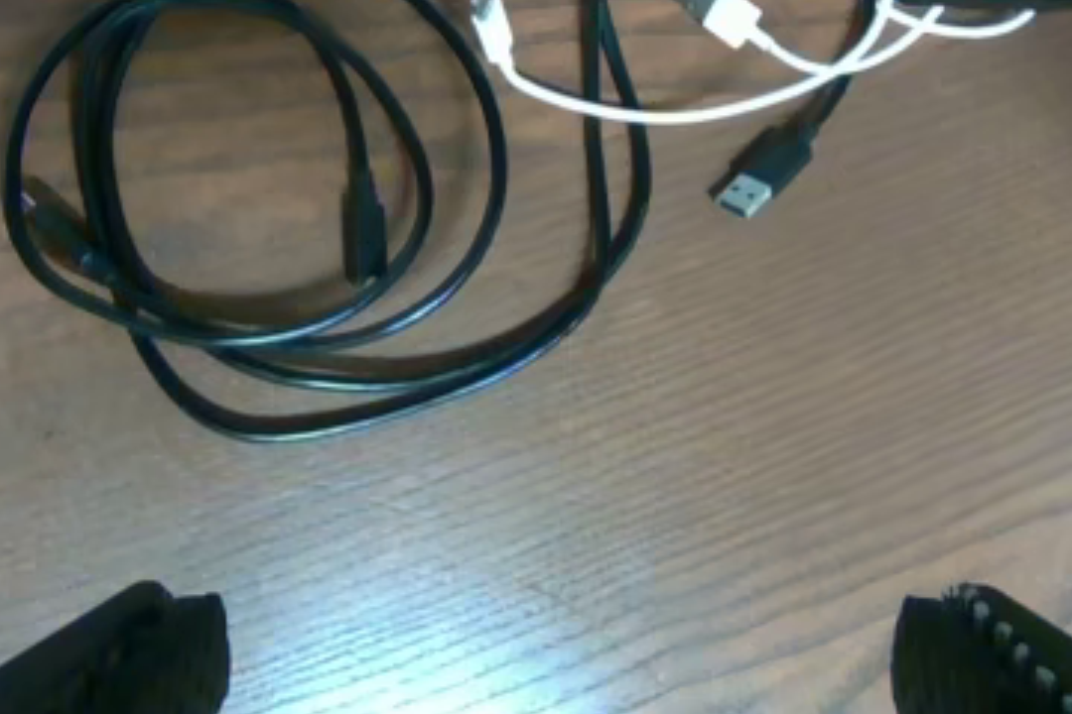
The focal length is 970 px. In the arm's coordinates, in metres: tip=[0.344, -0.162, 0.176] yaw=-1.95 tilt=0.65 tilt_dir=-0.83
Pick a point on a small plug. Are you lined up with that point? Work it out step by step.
Small plug: pixel (775, 156)
Where the gripper would land if lowered vertically: (355, 500)
Gap right in the image ≈ 0.128 m
Gap up in the image ≈ 0.107 m
Image right, in the arm's axes = (cos(yaw), sin(yaw)) = (cos(-1.95), sin(-1.95)) = (-0.370, -0.929)
Image up, in the arm's axes = (-sin(yaw), cos(yaw)) = (0.929, -0.370)
Move = gap right × image right + gap up × image up = 0.128 × (-0.370, -0.929) + 0.107 × (0.929, -0.370) = (0.052, -0.159) m
Target = tip + move = (0.344, -0.162) + (0.052, -0.159) = (0.396, -0.321) m
Distance to move = √(0.052² + (-0.159)²) = 0.167 m
Lined up (within 0.02 m)? 0.167 ≥ 0.02, so no
